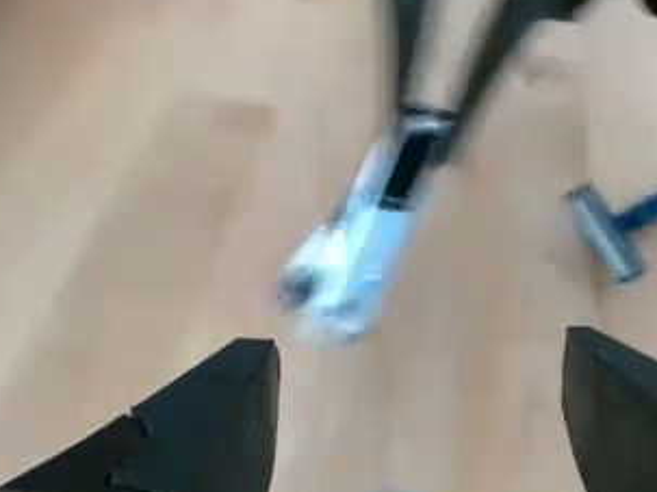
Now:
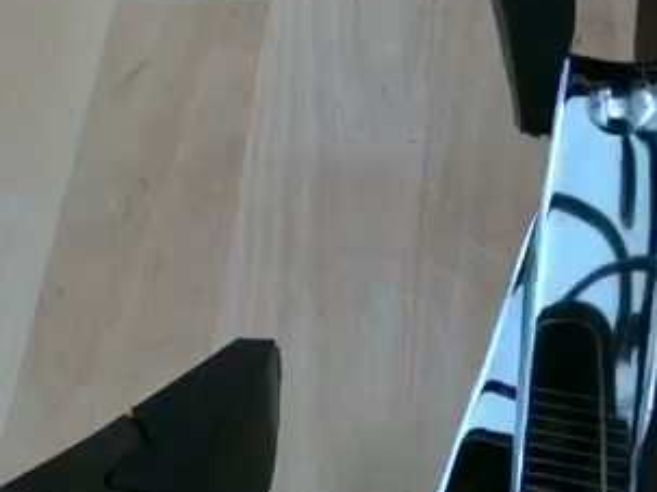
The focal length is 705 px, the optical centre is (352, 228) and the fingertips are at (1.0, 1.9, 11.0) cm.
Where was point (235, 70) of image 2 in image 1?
[239, 155]
